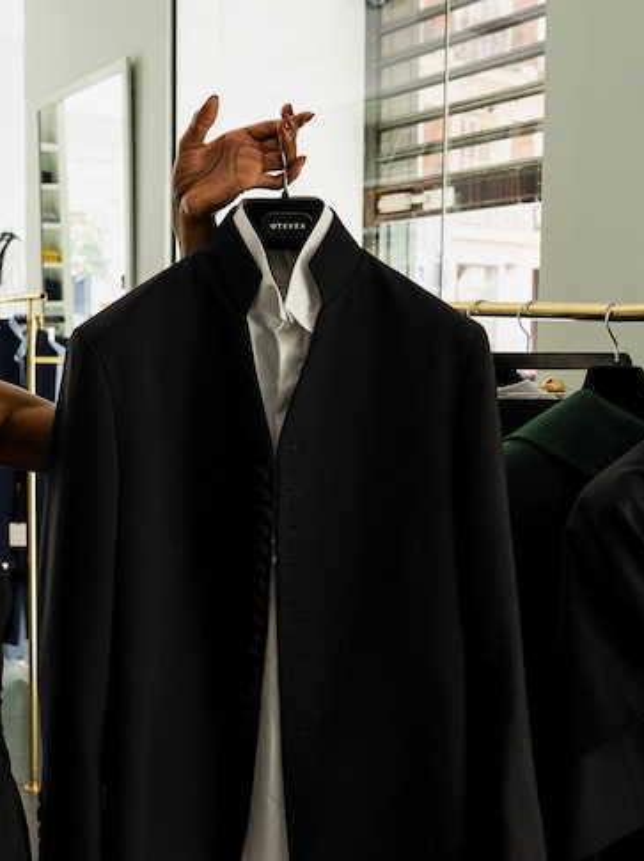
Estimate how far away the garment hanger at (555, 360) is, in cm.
142.9
